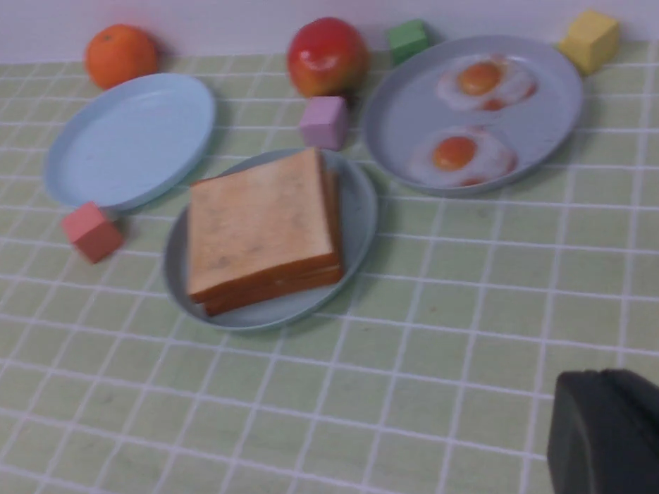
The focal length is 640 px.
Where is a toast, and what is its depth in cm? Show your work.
Pixel: (262, 238)
Endpoints: (189, 246), (328, 205)
Size in the image = sqrt((328 - 189)^2 + (246 - 205)^2) = 145 px
Real size: about 11.7 cm
Distance from the camera = focal length * real size / size in the image = 640 * 11.7 / 145 = 51.6 cm
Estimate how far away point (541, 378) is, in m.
0.424
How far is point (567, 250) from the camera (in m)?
0.474
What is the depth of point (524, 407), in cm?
41.5
